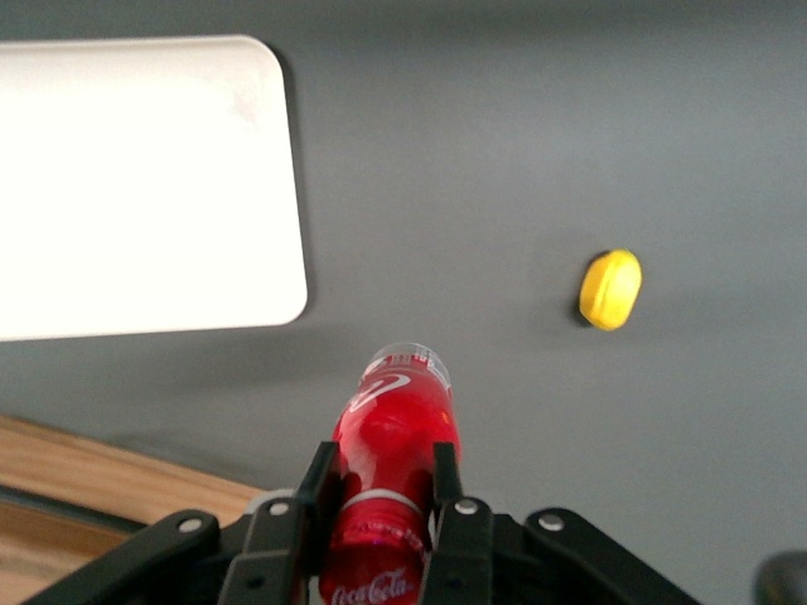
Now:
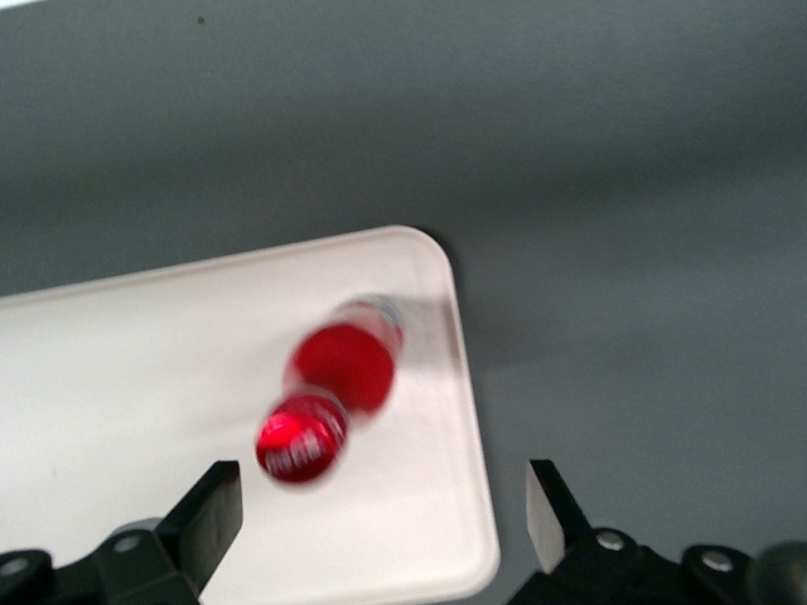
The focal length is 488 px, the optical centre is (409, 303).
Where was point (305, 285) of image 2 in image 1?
[174, 75]
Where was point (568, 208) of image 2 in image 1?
[374, 42]
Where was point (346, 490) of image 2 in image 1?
[200, 239]
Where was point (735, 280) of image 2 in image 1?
[490, 116]
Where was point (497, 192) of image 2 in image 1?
[323, 21]
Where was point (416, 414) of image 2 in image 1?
[254, 186]
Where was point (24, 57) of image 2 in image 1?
out of view
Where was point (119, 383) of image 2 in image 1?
[24, 135]
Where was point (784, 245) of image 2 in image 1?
[527, 94]
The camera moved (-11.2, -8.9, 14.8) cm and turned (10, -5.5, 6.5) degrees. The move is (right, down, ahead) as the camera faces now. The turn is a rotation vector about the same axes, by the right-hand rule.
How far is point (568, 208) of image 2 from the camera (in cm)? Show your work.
Match in image 1: (374, 42)
Lens distortion: small
Corrected for the turn = (374, 42) rotated by (-10, 5.5, -6.5) degrees = (399, 146)
Parallax in x = 399 - 568 = -169 px
Pixels from centre = 399 - 409 = -10 px
Depth = (focal length * move right - pixels from centre * move ahead) / parallax = (488 * (-11.2) - (-10) * 14.8) / (-169) = (-5465.6 - (-148)) / (-169) = -5317.6 / (-169) = 31.5 cm
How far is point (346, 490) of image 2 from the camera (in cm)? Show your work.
Match in image 1: (200, 239)
Lens distortion: small
Corrected for the turn = (200, 239) rotated by (-10, 5.5, -6.5) degrees = (253, 346)
Parallax in y = 346 - 490 = -144 px
Pixels from centre = 346 - 303 = 43 px
Depth = (focal length * move down - pixels from centre * move ahead) / parallax = (488 * (-8.9) - 43 * 14.8) / (-144) = (-4343.2 - 636.4) / (-144) = -4979.6 / (-144) = 34.6 cm
